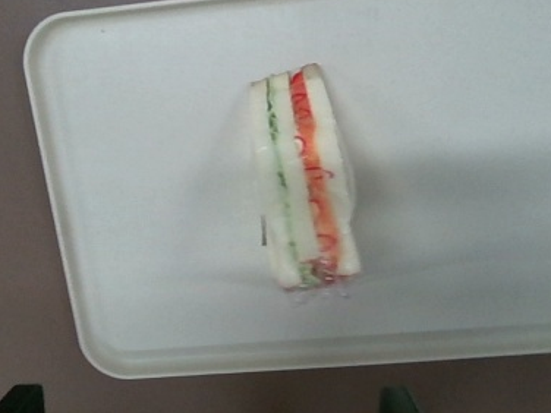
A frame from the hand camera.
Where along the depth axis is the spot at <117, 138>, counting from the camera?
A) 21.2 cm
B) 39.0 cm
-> B)
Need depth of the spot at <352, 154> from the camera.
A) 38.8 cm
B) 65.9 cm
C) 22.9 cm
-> A)
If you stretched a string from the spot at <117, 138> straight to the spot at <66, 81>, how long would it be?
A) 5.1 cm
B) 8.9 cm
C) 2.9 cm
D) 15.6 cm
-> A)
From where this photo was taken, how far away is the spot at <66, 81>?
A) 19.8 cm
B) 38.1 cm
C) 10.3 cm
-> B)
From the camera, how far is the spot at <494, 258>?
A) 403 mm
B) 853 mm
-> A)
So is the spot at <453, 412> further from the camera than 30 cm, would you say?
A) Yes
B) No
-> A)
